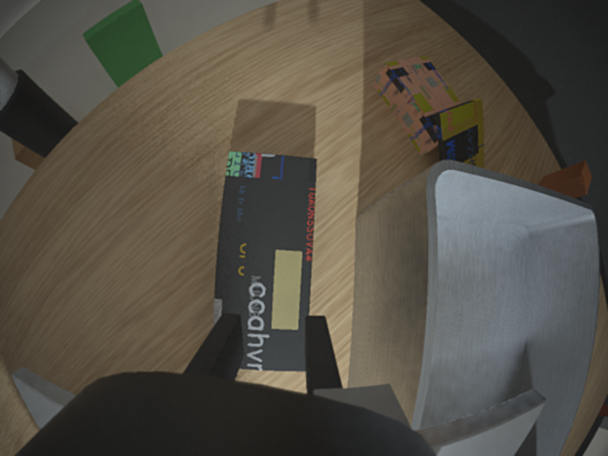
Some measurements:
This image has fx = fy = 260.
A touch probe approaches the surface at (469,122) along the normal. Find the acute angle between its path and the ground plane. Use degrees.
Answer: 53
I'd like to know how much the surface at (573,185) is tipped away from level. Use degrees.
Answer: 90
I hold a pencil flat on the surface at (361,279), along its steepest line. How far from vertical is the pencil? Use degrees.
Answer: 0
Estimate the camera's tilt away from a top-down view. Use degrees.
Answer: 12
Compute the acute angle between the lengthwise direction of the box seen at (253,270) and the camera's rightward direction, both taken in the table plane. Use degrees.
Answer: 87
